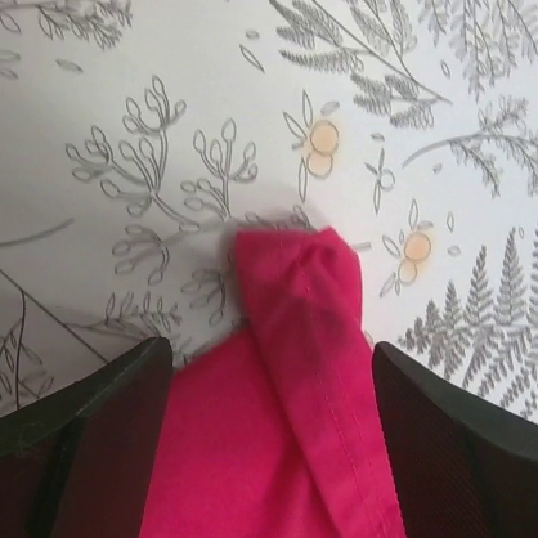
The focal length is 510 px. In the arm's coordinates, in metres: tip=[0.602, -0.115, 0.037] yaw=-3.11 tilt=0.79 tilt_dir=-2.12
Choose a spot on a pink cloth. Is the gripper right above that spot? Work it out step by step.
Pink cloth: at (272, 500)
Spot straight below the gripper: (248, 340)
Gap right in the image ≈ 0.011 m
Gap up in the image ≈ -0.064 m
Image right, in the arm's axes = (cos(yaw), sin(yaw)) = (cos(-3.11), sin(-3.11)) = (-1.000, -0.032)
Image up, in the arm's axes = (-sin(yaw), cos(yaw)) = (0.032, -1.000)
Move = gap right × image right + gap up × image up = 0.011 × (-1.000, -0.032) + (-0.064) × (0.032, -1.000) = (-0.013, 0.064) m
New position = tip + move = (0.602, -0.115) + (-0.013, 0.064) = (0.589, -0.051) m
Distance to move = √((-0.013)² + 0.064²) = 0.065 m
Lined up (within 0.02 m)? 0.065 ≥ 0.02, so no
